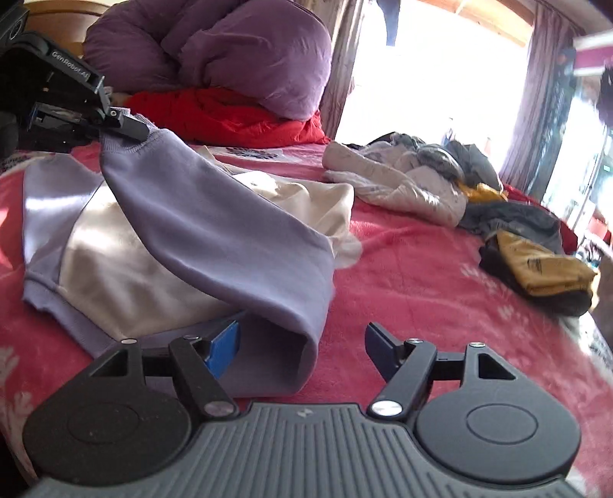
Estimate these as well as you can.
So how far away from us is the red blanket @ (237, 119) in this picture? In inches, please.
26.1 inches
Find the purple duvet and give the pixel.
(230, 54)
